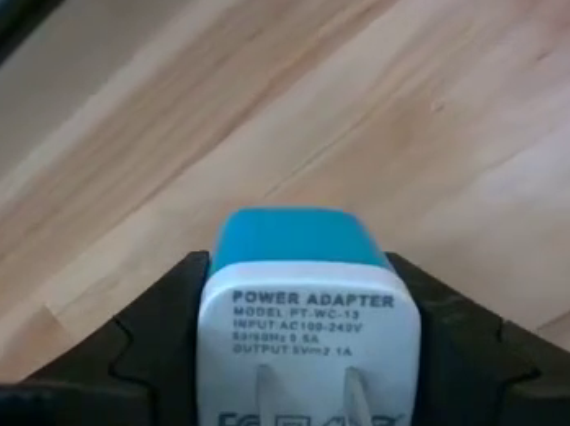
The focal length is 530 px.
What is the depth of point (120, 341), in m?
0.068
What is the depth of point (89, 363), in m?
0.062
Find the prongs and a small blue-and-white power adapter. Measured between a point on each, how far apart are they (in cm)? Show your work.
Prongs: pixel (363, 417), depth ≈ 7.0 cm
Small blue-and-white power adapter: pixel (289, 239), depth ≈ 9.0 cm
Gap in the image plane ≈ 2.3 cm
Depth gap = 9.0 - 7.0 = 2.0 cm
Total distance = sqrt(gap in the image plane^2 + depth gap^2) = sqrt(2.3^2 + 2.0^2) = 3.0 cm
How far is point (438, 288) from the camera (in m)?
0.087
